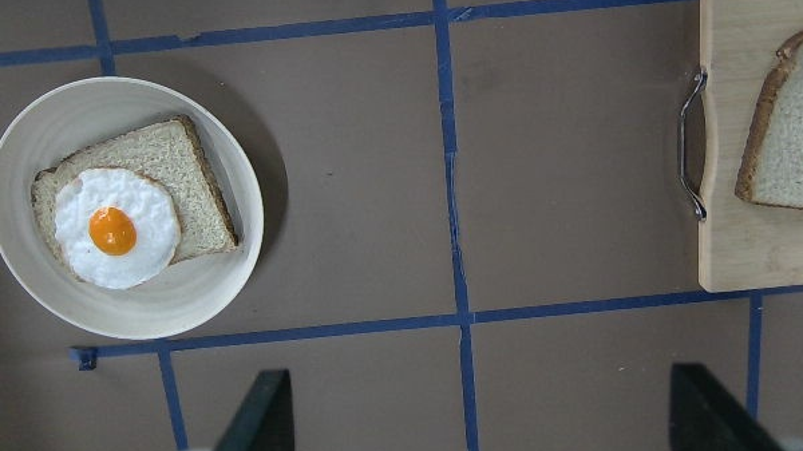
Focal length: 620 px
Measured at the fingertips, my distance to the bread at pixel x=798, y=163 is 0.39m.
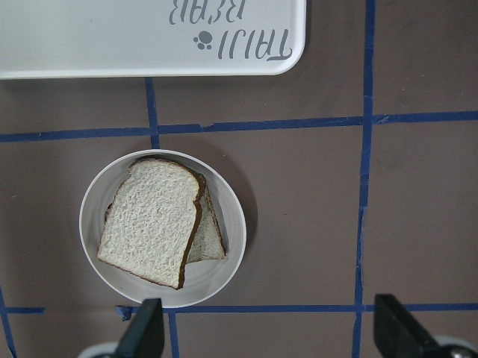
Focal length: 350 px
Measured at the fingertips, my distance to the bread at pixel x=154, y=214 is 0.26m.
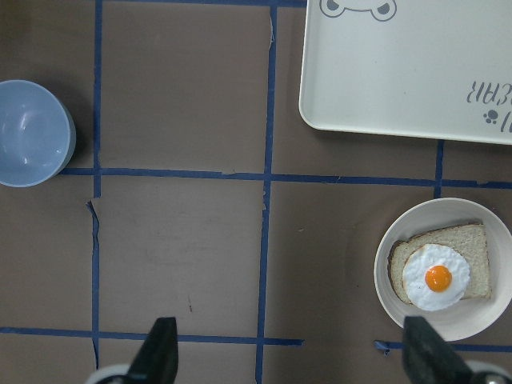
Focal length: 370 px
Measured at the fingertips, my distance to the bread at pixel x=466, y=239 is 0.44m.
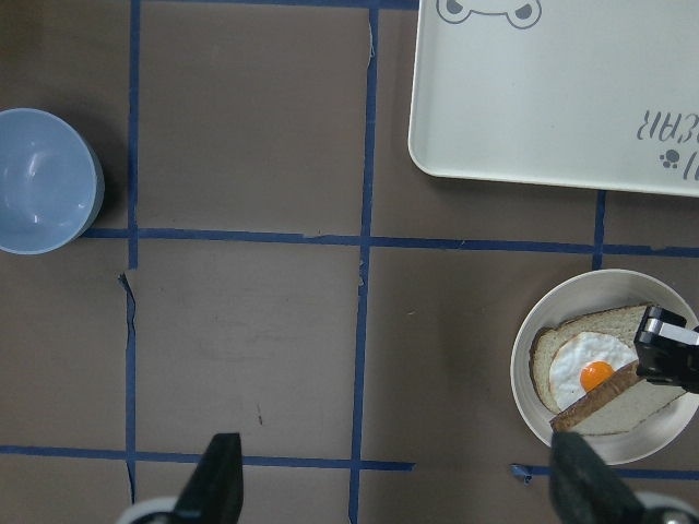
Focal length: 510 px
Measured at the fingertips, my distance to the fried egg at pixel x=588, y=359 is 0.41m.
